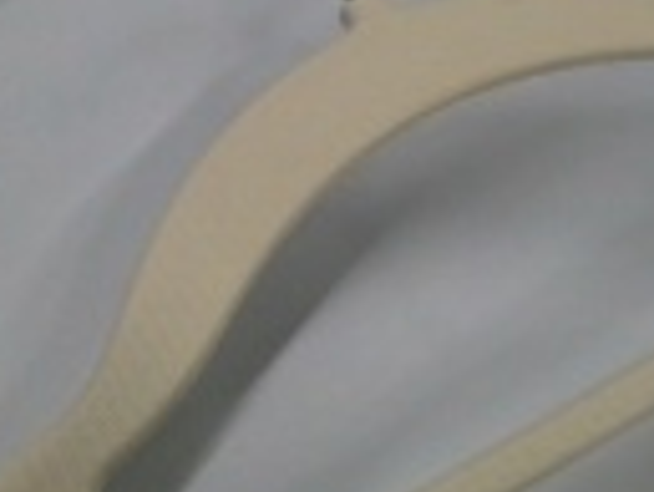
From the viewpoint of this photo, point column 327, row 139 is 16.5 centimetres away.
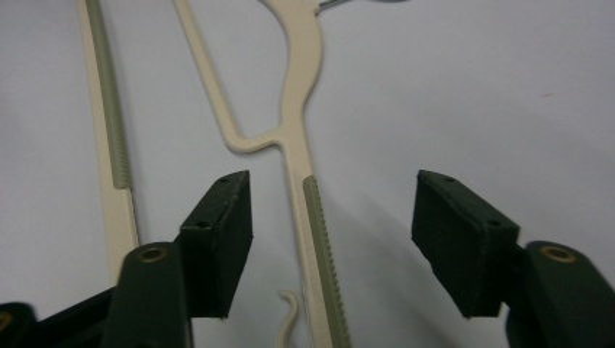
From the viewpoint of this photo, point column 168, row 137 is 14.9 centimetres away.
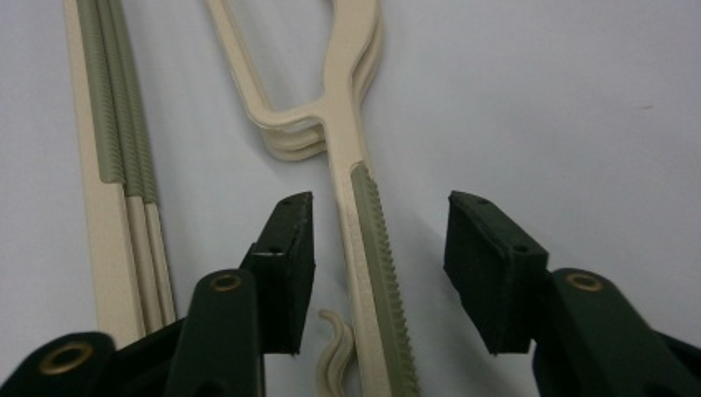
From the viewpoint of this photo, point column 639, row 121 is 13.3 centimetres away.
